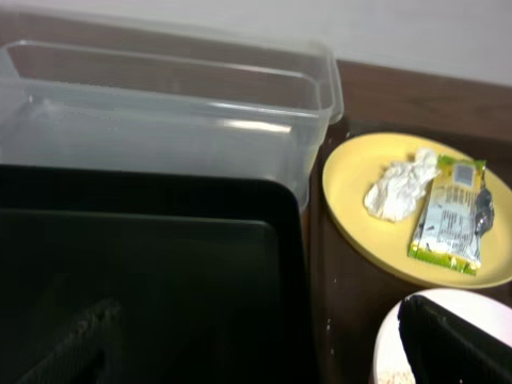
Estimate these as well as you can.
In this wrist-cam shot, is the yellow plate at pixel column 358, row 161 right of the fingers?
Yes.
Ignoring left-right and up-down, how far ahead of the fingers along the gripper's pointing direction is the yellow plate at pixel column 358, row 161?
Estimated 264 millimetres.
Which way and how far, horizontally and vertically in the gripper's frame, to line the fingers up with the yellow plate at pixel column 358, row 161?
It's 101 millimetres right and 56 millimetres down.
